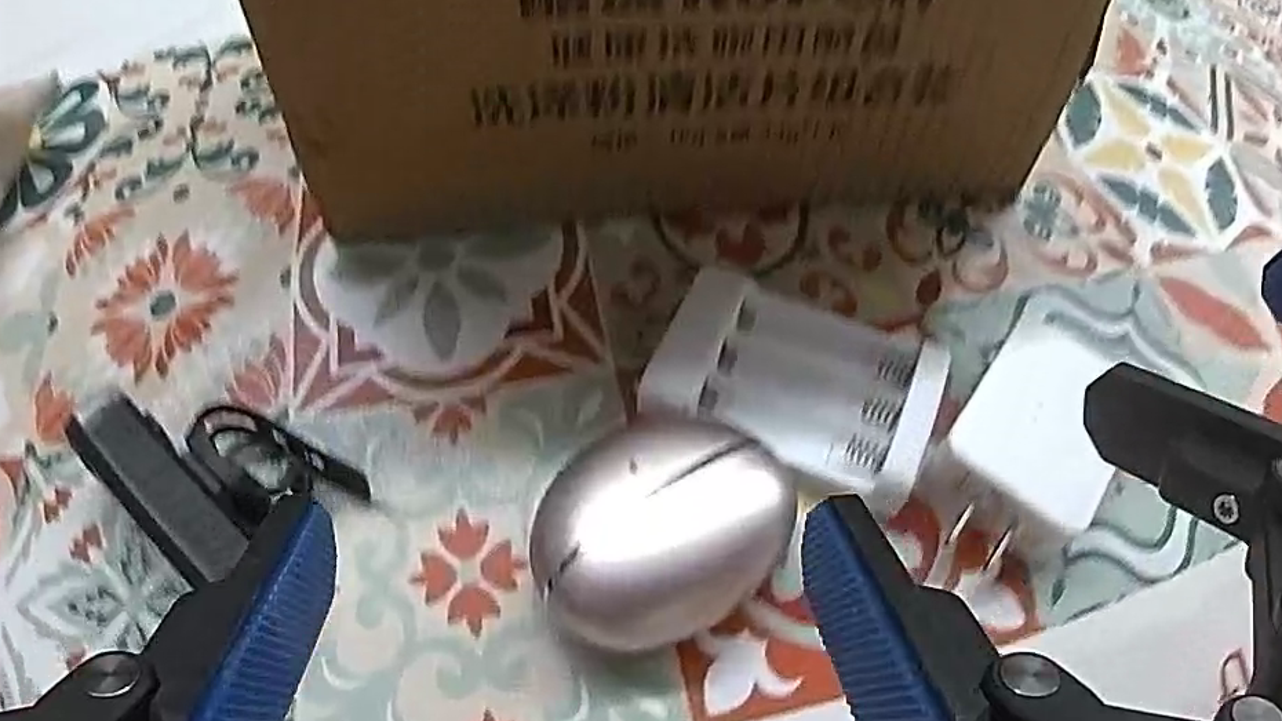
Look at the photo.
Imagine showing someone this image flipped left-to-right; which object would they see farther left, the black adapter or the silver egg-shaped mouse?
the silver egg-shaped mouse
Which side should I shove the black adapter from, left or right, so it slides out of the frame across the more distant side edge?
left
